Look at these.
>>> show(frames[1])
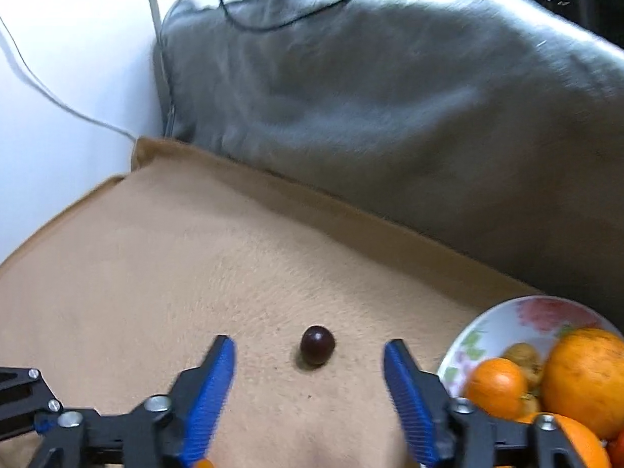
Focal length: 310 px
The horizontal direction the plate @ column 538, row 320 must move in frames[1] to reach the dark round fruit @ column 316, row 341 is left.
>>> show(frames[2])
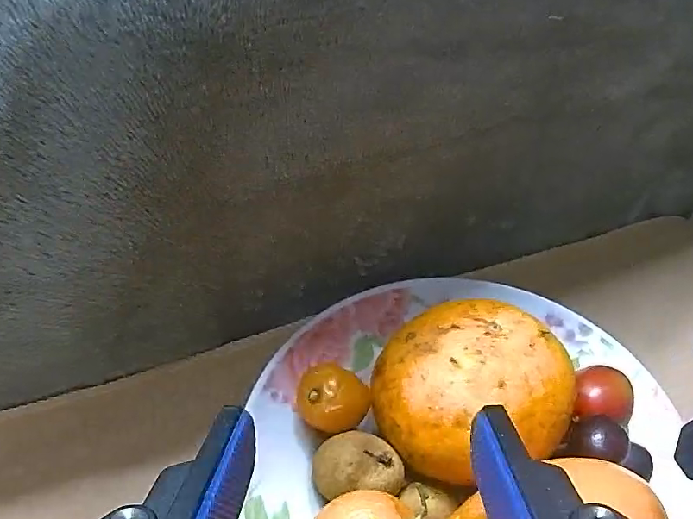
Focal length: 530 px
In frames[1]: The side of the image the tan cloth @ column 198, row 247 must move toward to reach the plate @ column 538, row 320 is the right.
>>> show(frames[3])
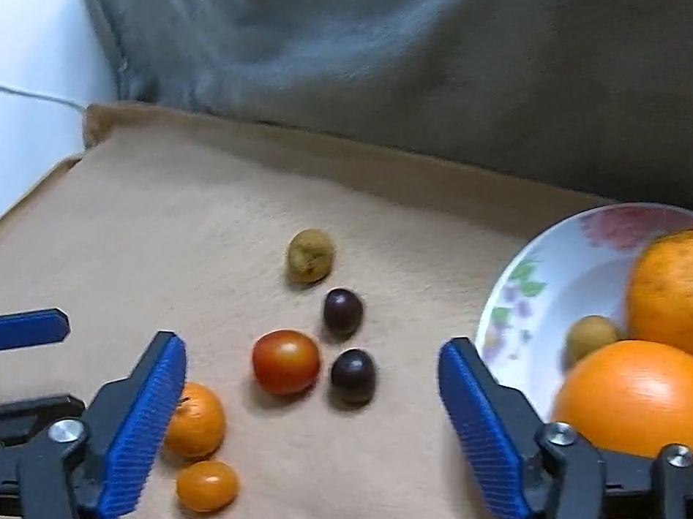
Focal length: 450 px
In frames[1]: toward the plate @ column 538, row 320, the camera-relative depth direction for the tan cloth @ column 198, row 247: closer
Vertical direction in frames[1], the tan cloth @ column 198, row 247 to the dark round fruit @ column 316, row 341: down.
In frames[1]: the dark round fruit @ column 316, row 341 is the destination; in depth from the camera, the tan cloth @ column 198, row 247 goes closer
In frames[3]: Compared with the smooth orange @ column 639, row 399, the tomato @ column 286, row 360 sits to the left in the photo.
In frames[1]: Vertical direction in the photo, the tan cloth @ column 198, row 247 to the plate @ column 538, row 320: down.
